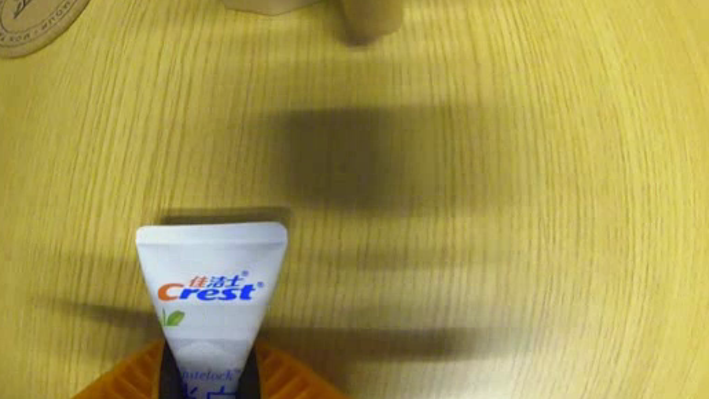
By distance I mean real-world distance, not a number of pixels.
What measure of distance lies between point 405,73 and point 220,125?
2.96 inches

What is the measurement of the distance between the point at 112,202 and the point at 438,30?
0.506 ft

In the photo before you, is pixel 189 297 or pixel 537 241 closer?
pixel 189 297

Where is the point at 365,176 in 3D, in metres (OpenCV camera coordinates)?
(0.004, -0.009, 0.155)

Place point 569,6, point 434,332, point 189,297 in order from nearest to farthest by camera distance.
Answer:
point 189,297 → point 434,332 → point 569,6

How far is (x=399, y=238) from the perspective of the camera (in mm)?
150

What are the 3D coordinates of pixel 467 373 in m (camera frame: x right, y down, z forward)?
(0.043, 0.067, 0.139)

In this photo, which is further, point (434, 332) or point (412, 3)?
point (412, 3)

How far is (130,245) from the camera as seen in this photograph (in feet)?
0.499

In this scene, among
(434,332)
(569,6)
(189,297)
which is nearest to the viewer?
(189,297)

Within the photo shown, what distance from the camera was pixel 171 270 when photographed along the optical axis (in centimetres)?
12.2

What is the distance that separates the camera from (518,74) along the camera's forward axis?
6.32 inches

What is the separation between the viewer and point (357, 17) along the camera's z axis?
0.459 feet

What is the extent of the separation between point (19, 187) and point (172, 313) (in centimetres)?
11.6

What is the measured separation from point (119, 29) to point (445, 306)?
19.7cm

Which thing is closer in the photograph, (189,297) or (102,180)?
(189,297)

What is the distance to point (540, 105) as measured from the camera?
0.158 m

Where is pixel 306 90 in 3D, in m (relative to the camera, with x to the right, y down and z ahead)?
(-0.017, -0.047, 0.163)

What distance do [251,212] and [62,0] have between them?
181 millimetres

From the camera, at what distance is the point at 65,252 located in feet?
0.500

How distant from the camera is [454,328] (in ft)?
0.469

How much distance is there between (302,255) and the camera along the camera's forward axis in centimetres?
15.0

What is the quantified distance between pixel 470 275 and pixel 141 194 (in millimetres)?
127
